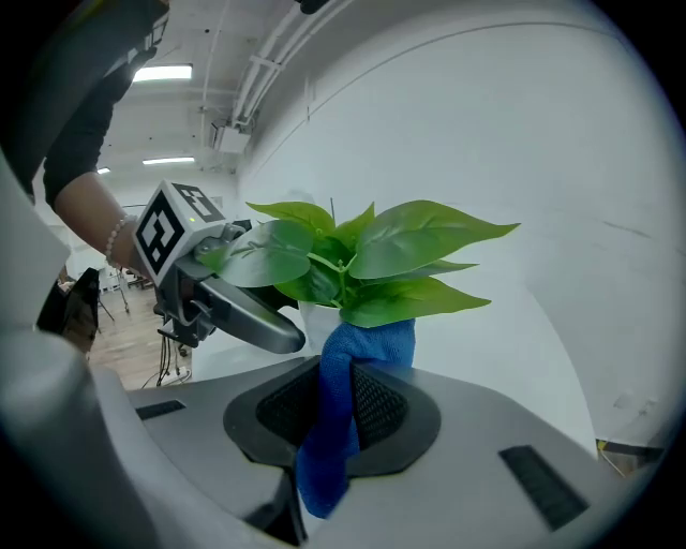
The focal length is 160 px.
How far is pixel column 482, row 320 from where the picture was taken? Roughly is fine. 0.55 metres
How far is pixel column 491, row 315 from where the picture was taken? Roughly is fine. 0.52 metres
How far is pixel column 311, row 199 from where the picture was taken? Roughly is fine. 1.39 metres
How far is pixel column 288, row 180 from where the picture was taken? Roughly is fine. 1.68 metres
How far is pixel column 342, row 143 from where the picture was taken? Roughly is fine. 1.01 metres
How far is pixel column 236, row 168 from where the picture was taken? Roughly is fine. 3.88 metres
